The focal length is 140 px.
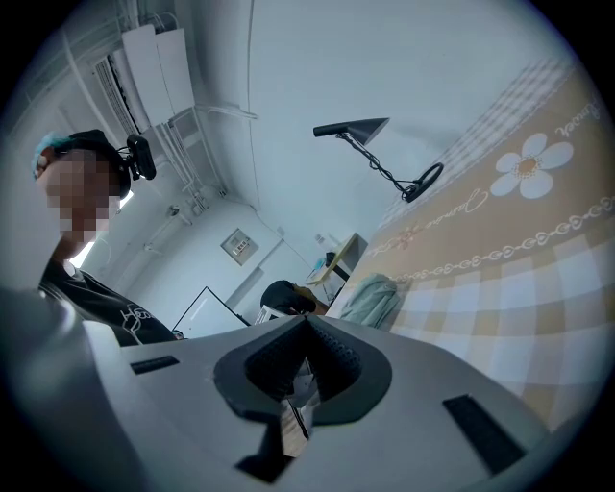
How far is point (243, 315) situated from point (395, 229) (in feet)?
8.177

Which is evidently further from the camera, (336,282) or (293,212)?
(336,282)

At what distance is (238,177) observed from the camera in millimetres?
2111

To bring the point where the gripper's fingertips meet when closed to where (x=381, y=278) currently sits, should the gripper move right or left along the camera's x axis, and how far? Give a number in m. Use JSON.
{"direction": "right", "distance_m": 0.153}

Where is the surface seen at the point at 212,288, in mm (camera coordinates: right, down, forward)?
(-1587, 761, 2133)

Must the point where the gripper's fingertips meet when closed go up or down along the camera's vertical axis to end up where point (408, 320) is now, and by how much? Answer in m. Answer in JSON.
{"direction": "down", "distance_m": 0.073}

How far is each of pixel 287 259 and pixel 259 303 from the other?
0.905 m

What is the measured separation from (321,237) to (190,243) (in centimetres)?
238.6

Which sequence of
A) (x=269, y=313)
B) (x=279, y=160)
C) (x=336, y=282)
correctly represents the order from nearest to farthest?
(x=269, y=313) → (x=279, y=160) → (x=336, y=282)

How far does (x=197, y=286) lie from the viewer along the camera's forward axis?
81.39 inches

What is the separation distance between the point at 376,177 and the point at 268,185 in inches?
53.96

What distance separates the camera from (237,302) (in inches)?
86.27

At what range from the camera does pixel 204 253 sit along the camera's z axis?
227.7 centimetres

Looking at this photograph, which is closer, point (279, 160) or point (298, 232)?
point (279, 160)

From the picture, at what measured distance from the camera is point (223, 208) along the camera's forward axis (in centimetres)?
264.1

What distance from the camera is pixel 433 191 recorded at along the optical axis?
37.7cm

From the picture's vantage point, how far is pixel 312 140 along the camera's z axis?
3.044 ft

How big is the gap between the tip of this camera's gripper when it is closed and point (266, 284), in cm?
249.8

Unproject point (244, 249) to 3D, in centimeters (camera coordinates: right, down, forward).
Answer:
(-113.3, 10.4, 250.1)

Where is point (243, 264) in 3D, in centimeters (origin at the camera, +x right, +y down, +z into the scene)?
(-111.2, 37.0, 240.3)

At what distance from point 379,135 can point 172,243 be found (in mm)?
3352

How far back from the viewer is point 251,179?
6.324 feet

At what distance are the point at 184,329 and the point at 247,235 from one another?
1.832 meters

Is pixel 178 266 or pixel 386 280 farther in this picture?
pixel 178 266

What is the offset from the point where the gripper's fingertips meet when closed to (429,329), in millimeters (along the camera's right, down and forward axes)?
(177, 67, 43)

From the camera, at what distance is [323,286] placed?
8.387 ft

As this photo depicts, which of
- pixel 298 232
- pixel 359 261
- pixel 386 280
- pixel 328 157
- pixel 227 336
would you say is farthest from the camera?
pixel 298 232
